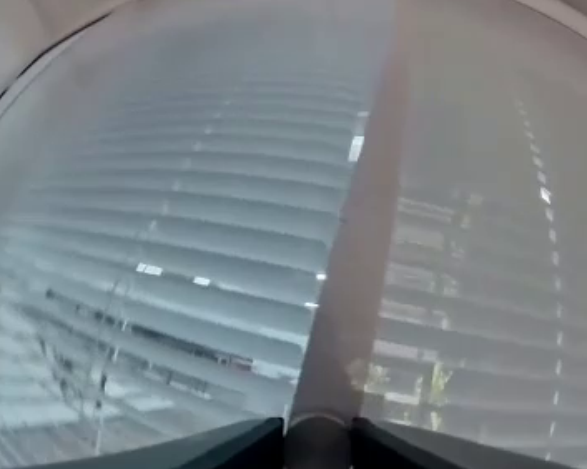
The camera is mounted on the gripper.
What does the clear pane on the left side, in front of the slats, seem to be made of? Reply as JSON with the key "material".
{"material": "glass"}
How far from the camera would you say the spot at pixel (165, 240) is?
~0.193 m.
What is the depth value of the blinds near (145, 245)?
~0.195 m.
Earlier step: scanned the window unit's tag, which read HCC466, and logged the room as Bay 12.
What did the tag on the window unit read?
It read HCC466.
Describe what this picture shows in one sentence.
A wide-angle view from a gripper facing a window with pale horizontal slats, split by an upright bar, with faint reflections and bits of the outdoors showing through.
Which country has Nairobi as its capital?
Kenya
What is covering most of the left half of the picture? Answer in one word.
Blinds
